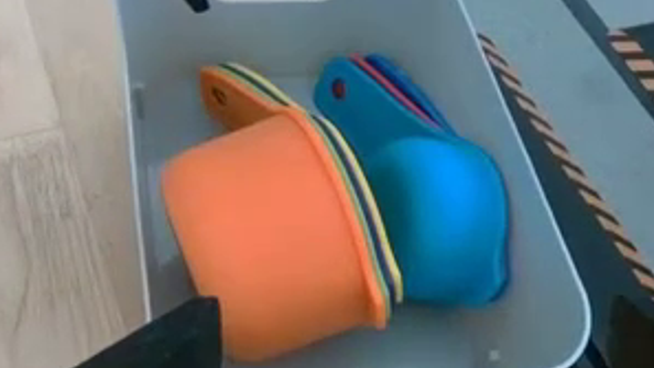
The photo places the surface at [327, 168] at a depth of 235 mm.
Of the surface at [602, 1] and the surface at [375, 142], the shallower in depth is the surface at [375, 142].
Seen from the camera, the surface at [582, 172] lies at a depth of 1456 mm.
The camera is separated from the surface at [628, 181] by 1465 mm.
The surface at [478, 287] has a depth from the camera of 265 mm.
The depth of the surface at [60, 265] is 286 mm.
